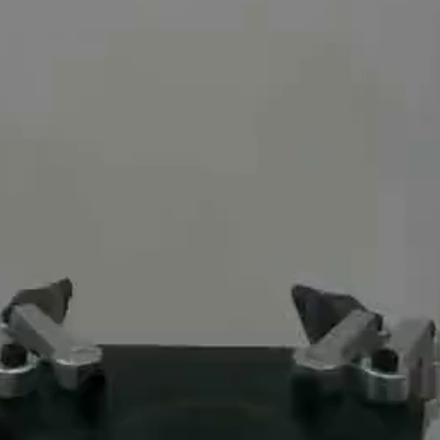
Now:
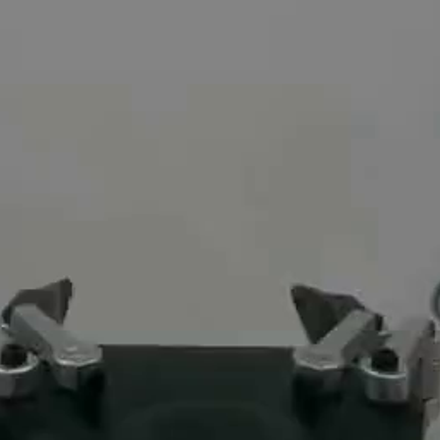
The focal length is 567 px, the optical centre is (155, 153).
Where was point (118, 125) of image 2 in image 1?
[134, 78]
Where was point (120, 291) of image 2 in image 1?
[140, 244]
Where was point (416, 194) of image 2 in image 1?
[439, 141]
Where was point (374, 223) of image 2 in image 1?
[395, 171]
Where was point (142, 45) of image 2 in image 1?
out of view
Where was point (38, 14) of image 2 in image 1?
out of view
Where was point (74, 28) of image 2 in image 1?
out of view
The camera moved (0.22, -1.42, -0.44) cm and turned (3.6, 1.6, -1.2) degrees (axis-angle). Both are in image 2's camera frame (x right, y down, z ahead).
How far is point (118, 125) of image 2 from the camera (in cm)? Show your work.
Same point in image 1: (134, 78)
Lens distortion: small
Corrected for the turn = (134, 78) rotated by (-3.6, -1.6, 1.2) degrees = (120, 113)
Disparity in y = 113 - 125 = -12 px
Pixels from centre = 113 - 153 = -40 px
Depth = (focal length * move down - pixels from centre * move ahead) / disparity = (567 * (-1.42) - (-40) * (-0.44)) / (-12) = (-805.14 - 17.6) / (-12) = -822.74 / (-12) = 68.6 cm
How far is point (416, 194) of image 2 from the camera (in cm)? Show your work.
Same point in image 1: (439, 141)
Lens distortion: small
Corrected for the turn = (439, 141) rotated by (-3.6, -1.6, 1.2) degrees = (420, 182)
Disparity in y = 182 - 194 = -12 px
Pixels from centre = 182 - 153 = 29 px
Depth = (focal length * move down - pixels from centre * move ahead) / disparity = (567 * (-1.42) - 29 * (-0.44)) / (-12) = (-805.14 - (-12.76)) / (-12) = -792.38 / (-12) = 66.0 cm
